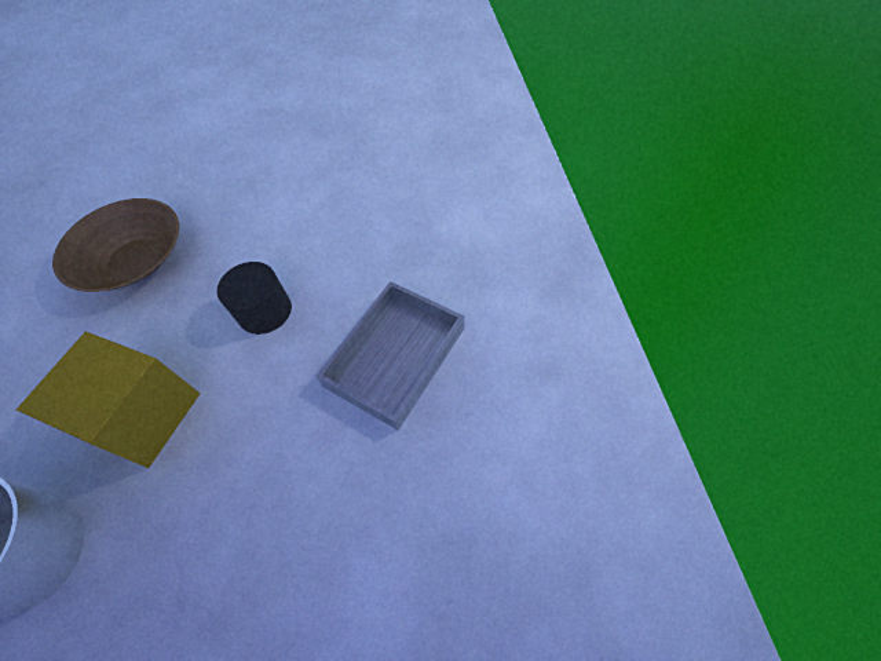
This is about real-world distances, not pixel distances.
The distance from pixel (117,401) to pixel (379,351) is 5.6 inches.
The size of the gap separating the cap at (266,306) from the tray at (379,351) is 2.1 inches.
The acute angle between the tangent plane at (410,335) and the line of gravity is 90°.
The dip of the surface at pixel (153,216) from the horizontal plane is 43°.
